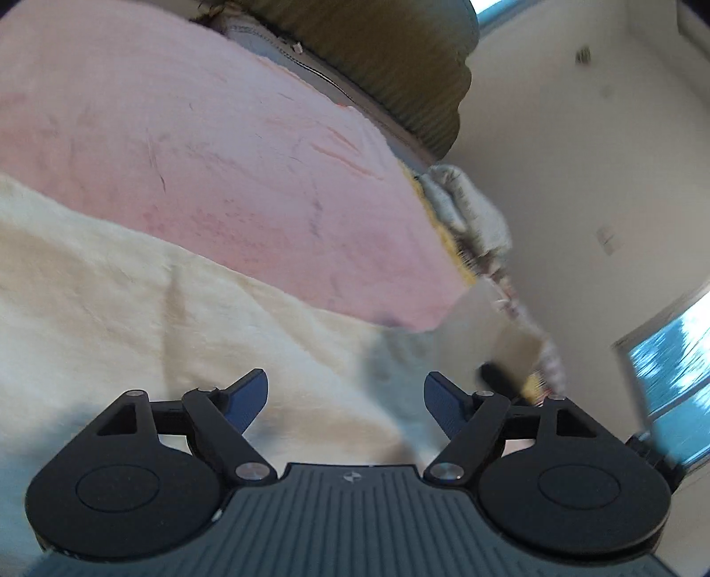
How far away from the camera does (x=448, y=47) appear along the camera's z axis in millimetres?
1384

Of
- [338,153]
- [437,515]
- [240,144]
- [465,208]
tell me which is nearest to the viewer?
[437,515]

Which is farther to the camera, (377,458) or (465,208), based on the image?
(465,208)

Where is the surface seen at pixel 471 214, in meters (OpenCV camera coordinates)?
(0.400, -0.283, 1.041)

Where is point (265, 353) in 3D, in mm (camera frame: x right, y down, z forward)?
(-57, 36, 208)

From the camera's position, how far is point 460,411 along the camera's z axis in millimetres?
100

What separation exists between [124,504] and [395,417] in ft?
0.802

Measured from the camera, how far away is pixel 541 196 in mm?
1834

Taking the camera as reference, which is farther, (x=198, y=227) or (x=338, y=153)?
(x=338, y=153)

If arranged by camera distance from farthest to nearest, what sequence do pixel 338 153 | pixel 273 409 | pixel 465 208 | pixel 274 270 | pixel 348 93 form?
pixel 348 93
pixel 465 208
pixel 338 153
pixel 274 270
pixel 273 409

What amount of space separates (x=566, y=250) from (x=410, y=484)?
2.124 m

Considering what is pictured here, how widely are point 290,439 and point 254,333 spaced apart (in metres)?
0.072

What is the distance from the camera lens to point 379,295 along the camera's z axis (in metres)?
0.377

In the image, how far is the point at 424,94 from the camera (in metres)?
1.663

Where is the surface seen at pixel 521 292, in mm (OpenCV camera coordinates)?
(1042, -36, 1855)

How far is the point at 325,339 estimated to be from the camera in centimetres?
25.9

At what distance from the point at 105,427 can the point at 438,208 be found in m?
1.063

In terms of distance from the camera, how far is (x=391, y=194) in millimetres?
618

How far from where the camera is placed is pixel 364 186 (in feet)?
1.740

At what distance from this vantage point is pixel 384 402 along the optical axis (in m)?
0.267

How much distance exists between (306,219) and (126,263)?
21.6cm

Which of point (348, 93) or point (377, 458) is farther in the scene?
point (348, 93)

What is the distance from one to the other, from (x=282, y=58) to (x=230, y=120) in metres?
0.765
